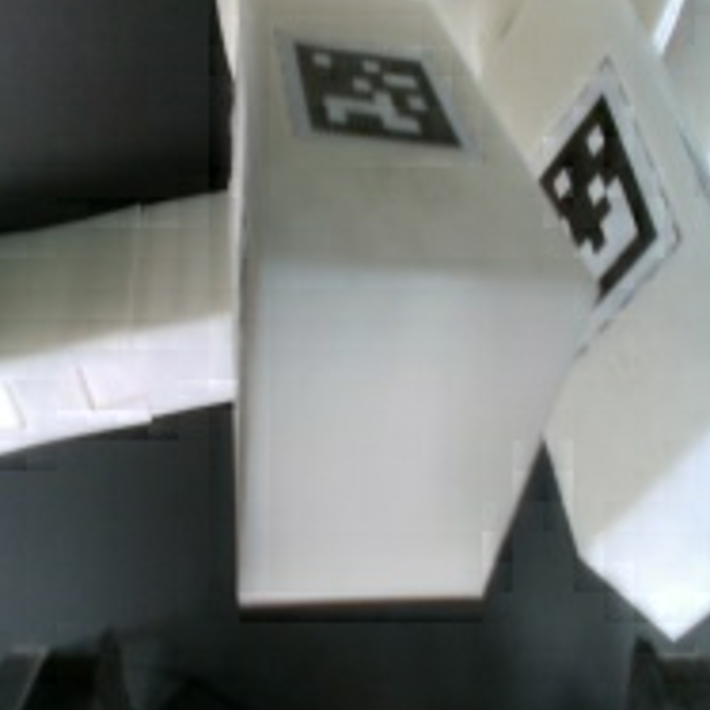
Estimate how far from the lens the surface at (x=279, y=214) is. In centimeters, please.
Approx. 6.1 centimeters.

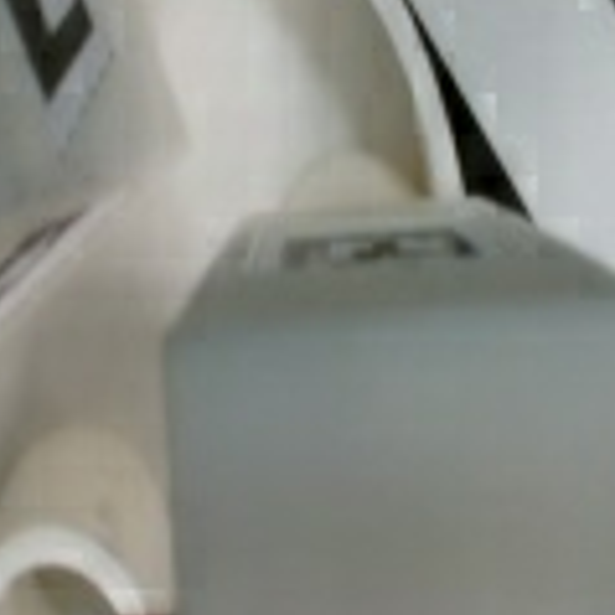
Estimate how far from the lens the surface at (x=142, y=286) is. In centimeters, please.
Approx. 14.3 centimeters.

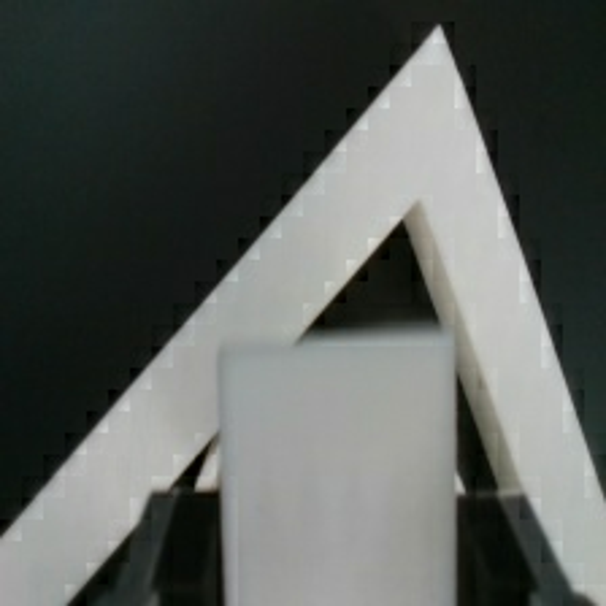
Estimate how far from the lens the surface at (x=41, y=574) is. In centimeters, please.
Approx. 12.6 centimeters.

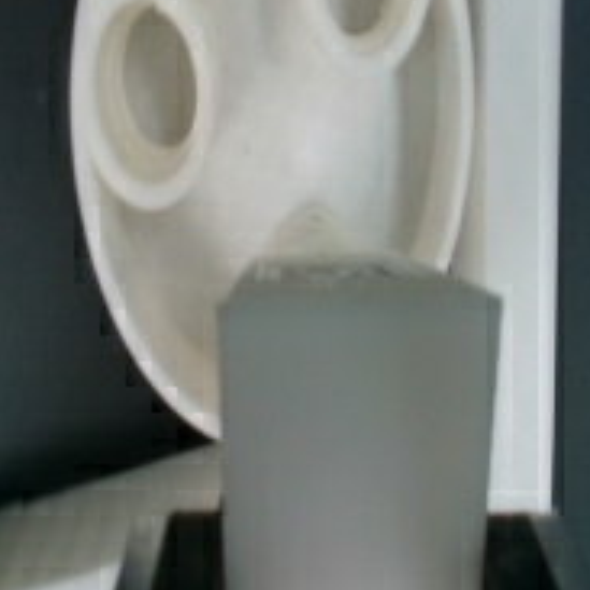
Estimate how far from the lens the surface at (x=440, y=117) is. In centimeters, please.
Approx. 14.3 centimeters.

